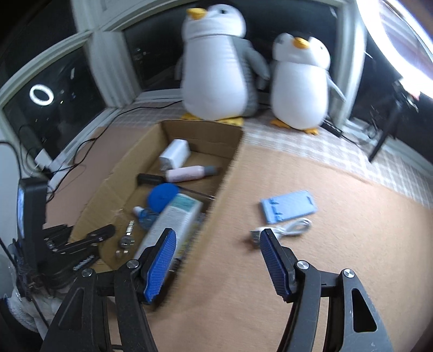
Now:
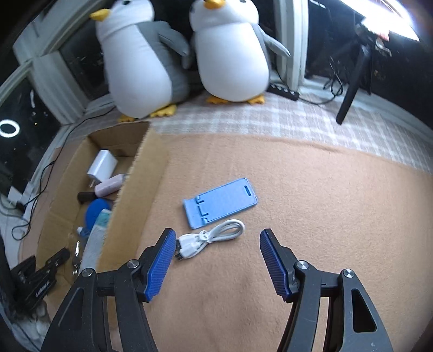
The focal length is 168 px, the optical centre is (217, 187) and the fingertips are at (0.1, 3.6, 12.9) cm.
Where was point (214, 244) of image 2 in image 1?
[285, 237]
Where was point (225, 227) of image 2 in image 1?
[299, 223]
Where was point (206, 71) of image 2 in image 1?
[280, 97]
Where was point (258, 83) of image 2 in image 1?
[316, 118]
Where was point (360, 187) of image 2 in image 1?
[381, 211]
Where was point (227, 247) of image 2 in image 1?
[294, 241]
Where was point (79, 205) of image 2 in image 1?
[136, 186]
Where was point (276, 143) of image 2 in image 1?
[327, 169]
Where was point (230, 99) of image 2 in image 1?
[292, 126]
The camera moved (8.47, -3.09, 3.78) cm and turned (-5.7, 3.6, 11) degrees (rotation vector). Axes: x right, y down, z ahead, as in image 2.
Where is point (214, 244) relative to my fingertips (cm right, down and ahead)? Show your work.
In image 1: (285, 237)
Lens distortion: too large to triangulate
Depth by eye ≈ 16.7 cm
Right of the camera = (x - centre x) · depth / focal length = (214 - 217) · 16.7 / 168 = -0.3 cm
Down from the camera = (y - centre y) · depth / focal length = (244 - 187) · 16.7 / 168 = 5.7 cm
From the fingertips = (right, down, depth) - fingertips = (-0.3, 5.7, 16.7) - (0.1, 3.6, 12.9) = (-0.4, 2.1, 3.8) cm
Would the fingertips close on that exact spot? no
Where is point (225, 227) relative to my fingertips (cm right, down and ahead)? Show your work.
In image 1: (299, 223)
Lens distortion: too large to triangulate
Depth by eye ≈ 15.8 cm
Right of the camera = (x - centre x) · depth / focal length = (225 - 217) · 15.8 / 168 = 0.8 cm
Down from the camera = (y - centre y) · depth / focal length = (227 - 187) · 15.8 / 168 = 3.8 cm
From the fingertips = (right, down, depth) - fingertips = (0.8, 3.8, 15.8) - (0.1, 3.6, 12.9) = (0.7, 0.2, 2.9) cm
Would the fingertips close on that exact spot? no
